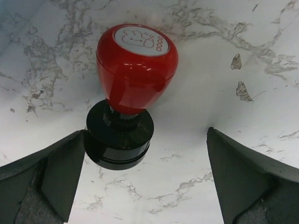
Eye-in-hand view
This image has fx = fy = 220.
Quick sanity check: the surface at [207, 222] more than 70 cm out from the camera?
No.
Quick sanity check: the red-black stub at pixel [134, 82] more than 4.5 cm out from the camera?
Yes.
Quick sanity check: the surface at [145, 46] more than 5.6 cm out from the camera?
Yes.
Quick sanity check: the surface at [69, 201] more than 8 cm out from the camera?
Yes.
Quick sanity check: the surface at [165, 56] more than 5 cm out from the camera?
Yes.
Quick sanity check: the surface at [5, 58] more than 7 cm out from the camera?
Yes.
